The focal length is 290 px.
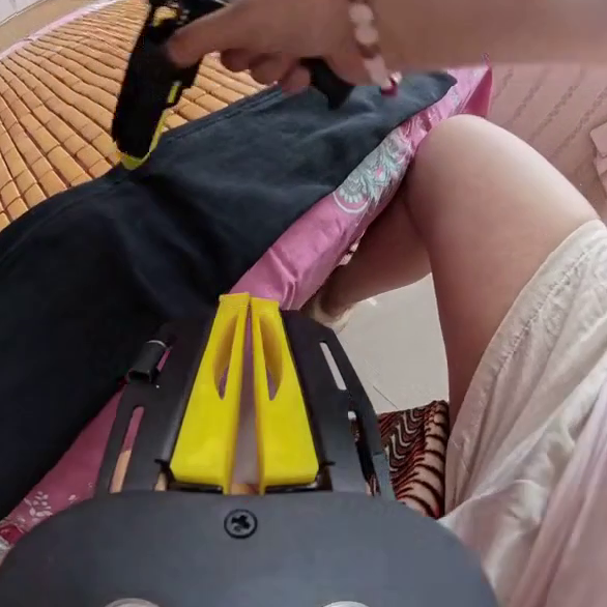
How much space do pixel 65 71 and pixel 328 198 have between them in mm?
540

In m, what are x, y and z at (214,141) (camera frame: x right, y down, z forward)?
(-0.083, -0.162, 0.254)

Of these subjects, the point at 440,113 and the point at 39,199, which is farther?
the point at 440,113

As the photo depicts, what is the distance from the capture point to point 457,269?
0.279 meters

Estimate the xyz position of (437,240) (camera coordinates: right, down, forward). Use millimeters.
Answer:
(158, -71, 321)

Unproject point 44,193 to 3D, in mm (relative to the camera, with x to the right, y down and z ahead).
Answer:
(-277, -122, 219)

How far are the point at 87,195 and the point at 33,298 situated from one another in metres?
0.110

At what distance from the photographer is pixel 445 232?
30.9cm

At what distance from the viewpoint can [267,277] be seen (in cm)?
25.8

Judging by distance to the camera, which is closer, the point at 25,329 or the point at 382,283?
the point at 25,329

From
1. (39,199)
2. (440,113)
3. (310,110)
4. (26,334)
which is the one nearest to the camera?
(26,334)

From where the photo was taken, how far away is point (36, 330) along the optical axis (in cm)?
16.3

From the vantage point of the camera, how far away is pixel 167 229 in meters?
0.217

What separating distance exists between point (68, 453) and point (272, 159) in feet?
1.019

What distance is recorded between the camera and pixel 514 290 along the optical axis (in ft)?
0.705

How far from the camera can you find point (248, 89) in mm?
311

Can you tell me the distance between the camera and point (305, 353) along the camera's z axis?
3.76 inches

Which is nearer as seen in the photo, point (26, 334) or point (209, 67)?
point (26, 334)

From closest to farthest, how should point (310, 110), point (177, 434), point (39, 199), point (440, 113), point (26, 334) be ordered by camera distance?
point (177, 434)
point (26, 334)
point (39, 199)
point (310, 110)
point (440, 113)

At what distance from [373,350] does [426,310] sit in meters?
0.240

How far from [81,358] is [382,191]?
36.3cm

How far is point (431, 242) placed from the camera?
33.8cm

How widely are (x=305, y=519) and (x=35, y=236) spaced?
0.289 meters
